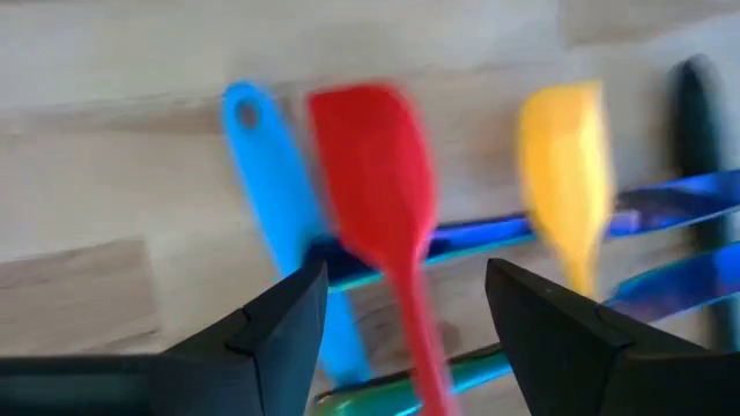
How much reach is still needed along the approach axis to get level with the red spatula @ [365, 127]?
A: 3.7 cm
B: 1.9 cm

A

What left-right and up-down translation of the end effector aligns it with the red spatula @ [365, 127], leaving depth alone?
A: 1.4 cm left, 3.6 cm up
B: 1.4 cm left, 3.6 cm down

A

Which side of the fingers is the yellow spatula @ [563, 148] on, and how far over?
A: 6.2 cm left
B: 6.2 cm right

B

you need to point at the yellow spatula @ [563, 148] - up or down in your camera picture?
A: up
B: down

A

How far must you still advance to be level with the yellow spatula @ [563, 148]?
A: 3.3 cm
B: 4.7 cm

B

